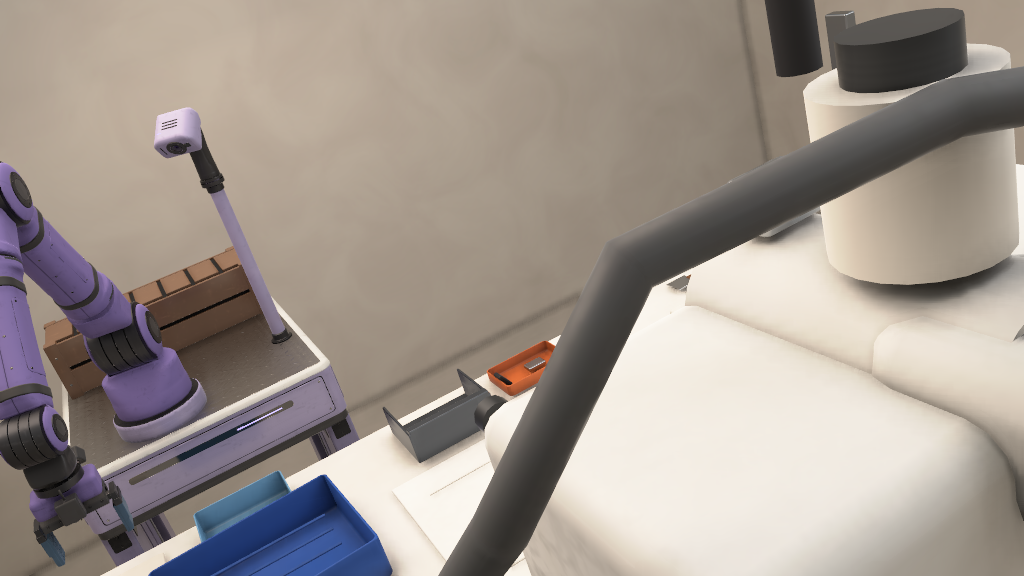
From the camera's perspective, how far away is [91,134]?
299.6 centimetres

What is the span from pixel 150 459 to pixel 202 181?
606 millimetres

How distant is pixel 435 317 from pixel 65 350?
6.106 ft

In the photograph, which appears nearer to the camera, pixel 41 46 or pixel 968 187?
pixel 968 187

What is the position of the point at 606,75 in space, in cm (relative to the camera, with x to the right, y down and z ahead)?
(42.8, -96.1, 389.1)

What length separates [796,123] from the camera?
415.9 centimetres

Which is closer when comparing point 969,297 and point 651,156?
point 969,297

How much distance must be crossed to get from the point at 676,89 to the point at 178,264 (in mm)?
2366

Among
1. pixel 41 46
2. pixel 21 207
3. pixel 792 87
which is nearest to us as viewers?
pixel 21 207

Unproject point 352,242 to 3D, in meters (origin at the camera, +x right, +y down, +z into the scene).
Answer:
(-0.654, -0.186, 3.525)

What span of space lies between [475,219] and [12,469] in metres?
2.02

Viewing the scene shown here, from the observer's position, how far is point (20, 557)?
3218 mm

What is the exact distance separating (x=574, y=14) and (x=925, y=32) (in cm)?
323.3

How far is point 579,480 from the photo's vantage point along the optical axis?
0.75 metres

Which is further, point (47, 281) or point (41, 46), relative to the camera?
point (41, 46)

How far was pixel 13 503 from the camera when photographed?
3162 mm

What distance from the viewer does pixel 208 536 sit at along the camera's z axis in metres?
1.67

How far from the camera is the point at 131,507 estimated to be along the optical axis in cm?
176.5

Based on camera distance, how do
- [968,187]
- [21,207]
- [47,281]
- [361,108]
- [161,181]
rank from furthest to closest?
1. [361,108]
2. [161,181]
3. [47,281]
4. [21,207]
5. [968,187]

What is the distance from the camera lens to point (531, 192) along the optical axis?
151.78 inches

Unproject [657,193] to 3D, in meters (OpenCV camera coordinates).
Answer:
(0.707, -0.459, 4.178)

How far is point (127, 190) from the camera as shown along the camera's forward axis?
309.1cm

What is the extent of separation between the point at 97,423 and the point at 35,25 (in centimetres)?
161.7
